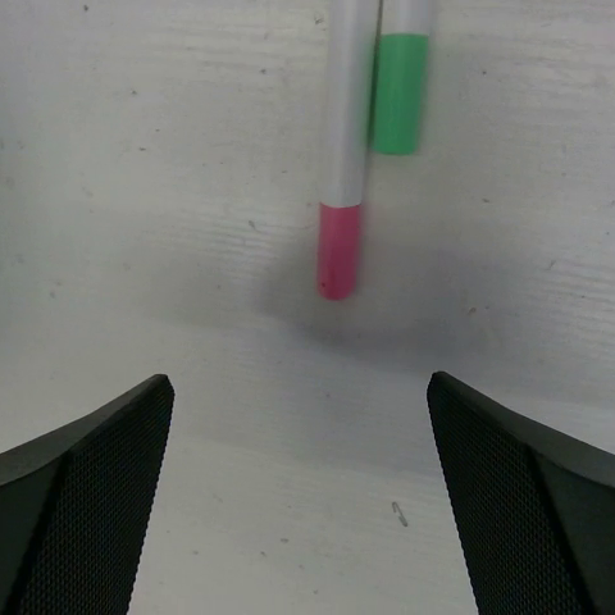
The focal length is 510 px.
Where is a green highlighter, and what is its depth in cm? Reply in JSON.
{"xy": [415, 24], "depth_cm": 12.9}
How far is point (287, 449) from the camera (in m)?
0.201
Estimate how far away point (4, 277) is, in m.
0.206
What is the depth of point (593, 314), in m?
0.150
